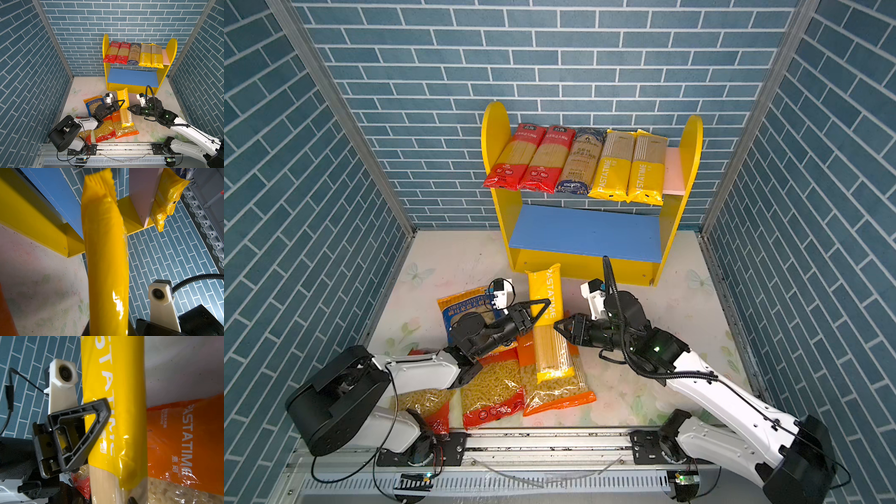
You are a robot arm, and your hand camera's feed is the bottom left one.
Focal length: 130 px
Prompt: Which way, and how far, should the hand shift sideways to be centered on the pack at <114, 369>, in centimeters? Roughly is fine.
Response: 1 cm to the right

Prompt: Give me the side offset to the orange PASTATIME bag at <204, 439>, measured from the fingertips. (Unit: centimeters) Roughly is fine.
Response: 16 cm to the right

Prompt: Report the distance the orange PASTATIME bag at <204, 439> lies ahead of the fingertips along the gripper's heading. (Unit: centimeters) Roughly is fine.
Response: approximately 11 cm

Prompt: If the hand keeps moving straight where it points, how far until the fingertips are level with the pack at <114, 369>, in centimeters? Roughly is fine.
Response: approximately 4 cm

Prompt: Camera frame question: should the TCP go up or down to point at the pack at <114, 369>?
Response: up

